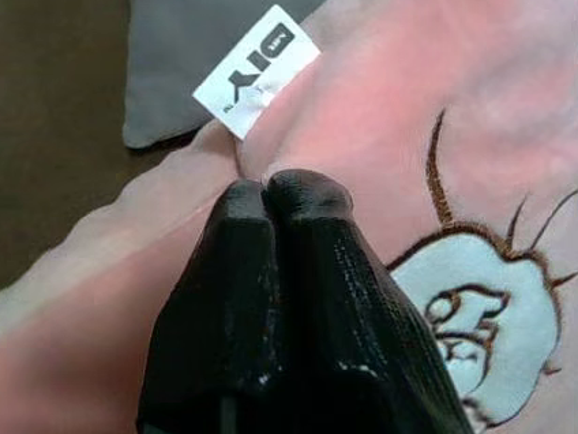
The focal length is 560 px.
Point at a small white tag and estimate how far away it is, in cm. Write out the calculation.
Position in the image: (269, 56)
Edge pixels: (217, 116), (298, 26)
Size in pixels = √((298 − 217)² + (116 − 26)²) = 121 px
Real size ≈ 3.3 cm
Depth = focal length × real size ÷ size in pixels = 560 × 3.3 ÷ 121 = 15.3 cm
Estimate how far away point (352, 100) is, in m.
0.134
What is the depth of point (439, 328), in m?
0.142
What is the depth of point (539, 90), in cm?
14.6
